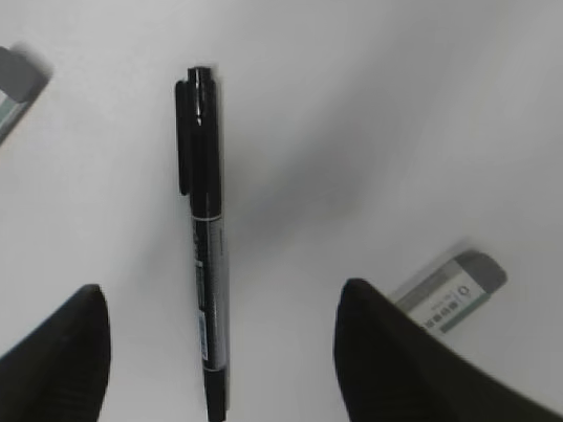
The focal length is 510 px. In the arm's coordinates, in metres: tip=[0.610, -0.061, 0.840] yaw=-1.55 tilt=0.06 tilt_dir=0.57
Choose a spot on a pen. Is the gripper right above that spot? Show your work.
Pen: at (196, 93)
Where the gripper would land: (226, 226)
Gap right in the picture ≈ -0.009 m
Gap up in the picture ≈ 0.045 m
Picture right, in the arm's axes = (cos(yaw), sin(yaw)) = (cos(-1.55), sin(-1.55)) = (0.021, -1.000)
Picture up, in the arm's axes = (-sin(yaw), cos(yaw)) = (1.000, 0.021)
Move = gap right · picture right + gap up · picture up = -0.009 · (0.021, -1.000) + 0.045 · (1.000, 0.021) = (0.045, 0.010) m
New position = tip + move = (0.610, -0.061) + (0.045, 0.010) = (0.655, -0.051) m
Length of the move = √(0.045² + 0.010²) = 0.046 m
Lined up (within 0.02 m)? 0.046 ≥ 0.02, so no
